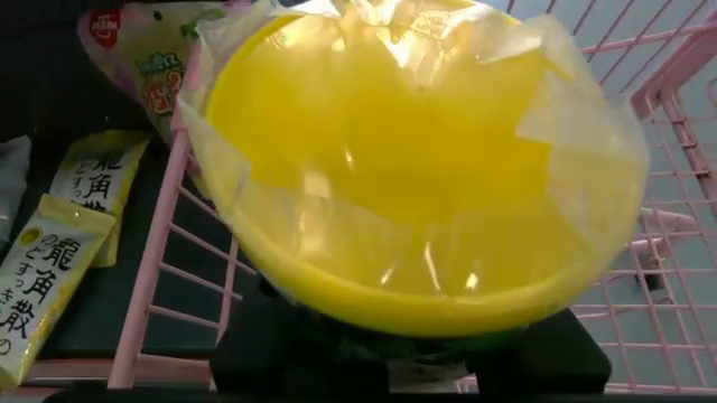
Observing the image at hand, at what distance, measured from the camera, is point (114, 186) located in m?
0.457

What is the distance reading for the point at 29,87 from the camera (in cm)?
44.2

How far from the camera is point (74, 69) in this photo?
0.414m

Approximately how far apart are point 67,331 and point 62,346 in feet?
0.049

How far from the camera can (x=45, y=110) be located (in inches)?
18.90

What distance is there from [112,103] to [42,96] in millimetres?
81

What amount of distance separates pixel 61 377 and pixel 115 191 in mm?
212

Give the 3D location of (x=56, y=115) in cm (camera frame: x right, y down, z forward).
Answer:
(-39.9, -11.7, 48.9)

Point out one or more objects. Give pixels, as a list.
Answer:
- lid (415,168)

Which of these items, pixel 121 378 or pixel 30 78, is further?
pixel 30 78

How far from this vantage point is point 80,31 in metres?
0.330

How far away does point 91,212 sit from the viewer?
1.466 ft

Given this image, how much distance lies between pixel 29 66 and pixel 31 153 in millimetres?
197

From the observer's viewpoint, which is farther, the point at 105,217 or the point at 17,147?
the point at 17,147

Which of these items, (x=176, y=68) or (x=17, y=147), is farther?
(x=17, y=147)

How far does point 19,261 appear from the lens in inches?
16.96

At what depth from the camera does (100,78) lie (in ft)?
1.400

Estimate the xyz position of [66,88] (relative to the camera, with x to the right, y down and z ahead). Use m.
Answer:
(-0.349, -0.138, 0.443)
